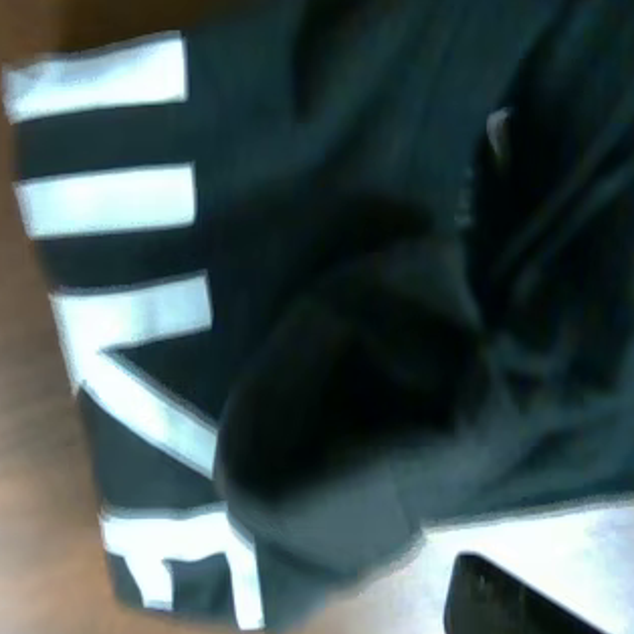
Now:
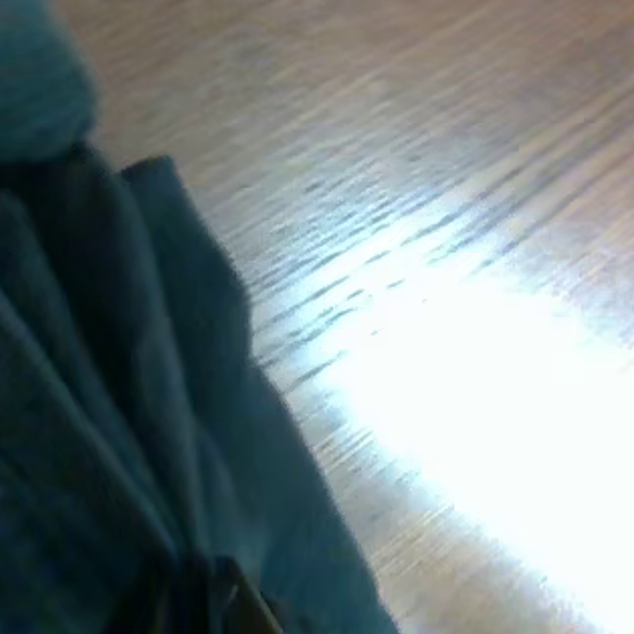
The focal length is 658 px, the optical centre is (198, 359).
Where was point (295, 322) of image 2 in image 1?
out of view
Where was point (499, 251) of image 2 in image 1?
out of view
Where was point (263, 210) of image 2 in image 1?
out of view
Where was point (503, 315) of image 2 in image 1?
out of view
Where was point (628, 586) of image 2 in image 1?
out of view
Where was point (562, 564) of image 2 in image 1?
out of view
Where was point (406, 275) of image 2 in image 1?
out of view
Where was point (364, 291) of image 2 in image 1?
out of view
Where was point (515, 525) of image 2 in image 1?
out of view
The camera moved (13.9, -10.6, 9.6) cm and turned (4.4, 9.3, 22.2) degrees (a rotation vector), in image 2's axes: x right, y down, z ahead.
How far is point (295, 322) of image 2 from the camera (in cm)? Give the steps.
Same point in image 1: out of view, so can't triangulate
Depth ≈ 18.2 cm
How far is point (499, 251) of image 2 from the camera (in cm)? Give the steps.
Same point in image 1: out of view, so can't triangulate
Depth ≈ 20.3 cm
